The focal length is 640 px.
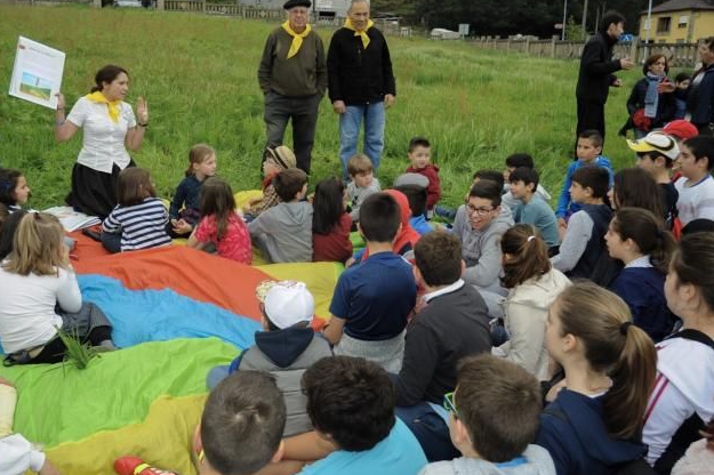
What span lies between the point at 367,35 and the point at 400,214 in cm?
438

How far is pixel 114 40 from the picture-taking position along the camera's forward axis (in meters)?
16.9

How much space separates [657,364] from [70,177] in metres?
7.18

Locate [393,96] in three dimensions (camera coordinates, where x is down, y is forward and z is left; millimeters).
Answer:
(-1720, 7840, -440)

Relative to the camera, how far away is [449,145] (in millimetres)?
9275

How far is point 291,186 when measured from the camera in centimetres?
556

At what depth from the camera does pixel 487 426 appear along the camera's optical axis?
1.95 meters

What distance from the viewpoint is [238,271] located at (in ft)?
16.9

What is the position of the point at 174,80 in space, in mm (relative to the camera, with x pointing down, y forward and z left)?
(-3097, 12546, 3619)

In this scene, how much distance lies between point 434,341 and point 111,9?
27.8 metres

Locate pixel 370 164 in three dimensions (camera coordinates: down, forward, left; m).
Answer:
(-0.76, 6.73, -0.14)

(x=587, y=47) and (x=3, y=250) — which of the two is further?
(x=587, y=47)

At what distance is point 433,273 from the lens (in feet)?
10.8

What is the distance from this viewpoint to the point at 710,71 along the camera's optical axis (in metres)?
7.16

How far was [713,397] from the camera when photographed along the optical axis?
261 cm

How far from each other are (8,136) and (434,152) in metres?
5.92

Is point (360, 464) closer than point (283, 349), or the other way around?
point (360, 464)

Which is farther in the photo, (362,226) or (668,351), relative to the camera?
(362,226)

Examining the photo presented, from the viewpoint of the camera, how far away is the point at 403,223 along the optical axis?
513 cm

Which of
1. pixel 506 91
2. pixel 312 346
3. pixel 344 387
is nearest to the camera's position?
pixel 344 387

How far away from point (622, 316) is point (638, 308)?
1402 mm

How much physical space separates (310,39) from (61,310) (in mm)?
4276

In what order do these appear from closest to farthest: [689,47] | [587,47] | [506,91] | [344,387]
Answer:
[344,387], [587,47], [506,91], [689,47]
